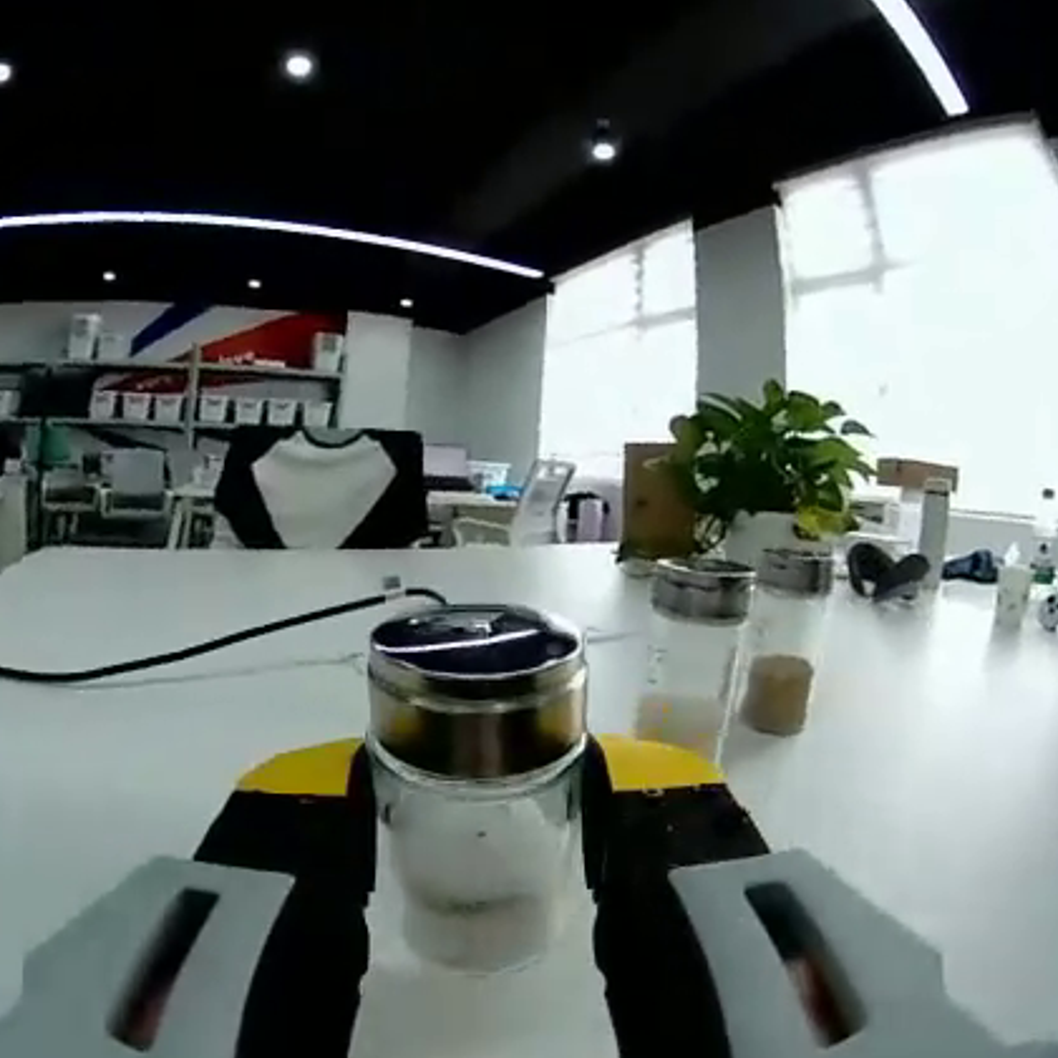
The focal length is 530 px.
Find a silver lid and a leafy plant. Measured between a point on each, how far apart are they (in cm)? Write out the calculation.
Silver lid: at (474, 681), depth ≈ 8.5 cm
Leafy plant: at (744, 459), depth ≈ 84.4 cm
Gap in the image plane ≈ 47.0 cm
Depth gap = 84.4 - 8.5 = 75.9 cm
Straight-line distance = √(gap in the image plane² + depth gap²) = √(47.0² + 75.9²) = 89.3 cm
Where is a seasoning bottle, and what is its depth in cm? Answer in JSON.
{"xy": [699, 593], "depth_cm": 23.1}
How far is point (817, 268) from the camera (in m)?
2.131
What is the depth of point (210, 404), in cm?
423.5
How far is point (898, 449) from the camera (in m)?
1.814
